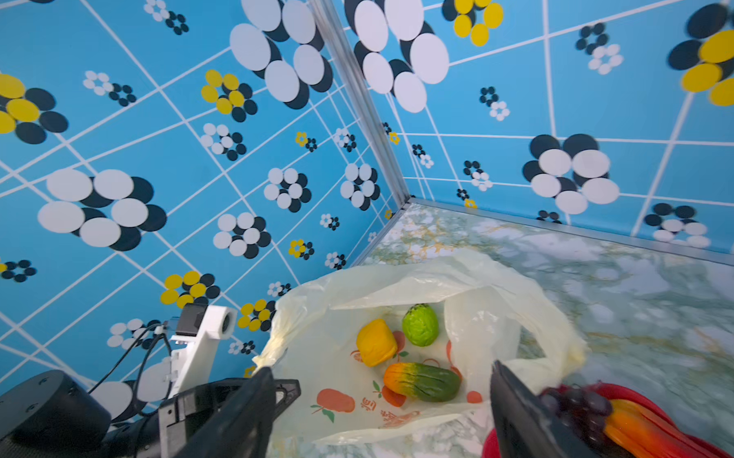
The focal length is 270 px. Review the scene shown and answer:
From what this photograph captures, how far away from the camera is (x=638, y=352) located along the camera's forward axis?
363 mm

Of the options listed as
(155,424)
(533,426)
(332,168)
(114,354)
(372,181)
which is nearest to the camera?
(533,426)

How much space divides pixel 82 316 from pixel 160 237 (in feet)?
0.523

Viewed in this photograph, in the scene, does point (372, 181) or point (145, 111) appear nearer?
point (145, 111)

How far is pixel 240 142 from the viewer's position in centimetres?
58.4

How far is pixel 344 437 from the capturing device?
0.317 metres

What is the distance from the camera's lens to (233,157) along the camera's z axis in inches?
22.87

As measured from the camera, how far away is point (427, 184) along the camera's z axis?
2.646ft

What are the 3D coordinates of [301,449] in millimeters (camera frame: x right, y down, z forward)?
(-112, 361, 491)

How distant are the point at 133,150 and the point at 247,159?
0.596 feet

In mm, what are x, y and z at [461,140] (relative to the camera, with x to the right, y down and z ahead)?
(223, -195, 627)

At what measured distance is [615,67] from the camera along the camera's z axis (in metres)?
0.364

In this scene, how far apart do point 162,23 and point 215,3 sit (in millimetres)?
100

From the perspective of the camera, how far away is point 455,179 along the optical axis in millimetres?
717

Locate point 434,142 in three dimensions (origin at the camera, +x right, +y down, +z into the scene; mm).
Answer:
(175, -207, 684)

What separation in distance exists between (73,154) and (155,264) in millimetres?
199

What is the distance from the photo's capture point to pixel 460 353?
1.325ft

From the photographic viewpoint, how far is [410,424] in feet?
1.191

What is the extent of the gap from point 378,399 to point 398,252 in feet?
1.131

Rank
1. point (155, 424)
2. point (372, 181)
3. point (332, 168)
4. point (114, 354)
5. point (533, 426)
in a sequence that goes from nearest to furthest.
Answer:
point (533, 426), point (155, 424), point (114, 354), point (332, 168), point (372, 181)

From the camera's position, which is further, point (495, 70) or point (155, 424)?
point (495, 70)

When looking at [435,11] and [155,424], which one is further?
[435,11]

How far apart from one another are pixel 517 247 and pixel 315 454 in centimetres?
52.8
